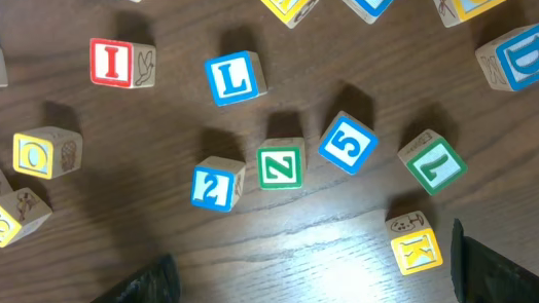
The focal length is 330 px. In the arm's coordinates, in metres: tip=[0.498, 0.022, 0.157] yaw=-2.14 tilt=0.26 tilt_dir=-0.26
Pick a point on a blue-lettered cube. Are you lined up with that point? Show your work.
Blue-lettered cube: pixel (349, 142)
Spot straight below the gripper: (325, 159)
Offset right in the image: about 0.017 m
Offset up in the image: about 0.018 m
Image right, in the arm's axes = (cos(yaw), sin(yaw)) = (cos(-2.14), sin(-2.14)) = (-0.539, -0.842)
Image up, in the arm's axes = (-sin(yaw), cos(yaw)) = (0.842, -0.539)
Move = offset right * image right + offset up * image up = 0.017 * (-0.539, -0.842) + 0.018 * (0.842, -0.539) = (0.006, -0.024) m
Goal = tip + move = (0.498, 0.022) + (0.006, -0.024) = (0.504, -0.002) m
Length of the move = sqrt(0.006^2 + (-0.024)^2) = 0.025 m
Lined up (within 0.02 m)? 0.025 >= 0.02, so no
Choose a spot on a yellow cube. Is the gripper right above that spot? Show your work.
Yellow cube: pixel (410, 234)
Spot straight below the gripper: (325, 159)
Offset right in the image: about 0.061 m
Offset up in the image: about -0.047 m
Image right, in the arm's axes = (cos(yaw), sin(yaw)) = (cos(-2.14), sin(-2.14)) = (-0.539, -0.842)
Image up, in the arm's axes = (-sin(yaw), cos(yaw)) = (0.842, -0.539)
Move = offset right * image right + offset up * image up = 0.061 * (-0.539, -0.842) + (-0.047) * (0.842, -0.539) = (-0.072, -0.026) m
Goal = tip + move = (0.498, 0.022) + (-0.072, -0.026) = (0.426, -0.004) m
Length of the move = sqrt((-0.072)^2 + (-0.026)^2) = 0.077 m
Lined up (within 0.02 m)? 0.077 >= 0.02, so no
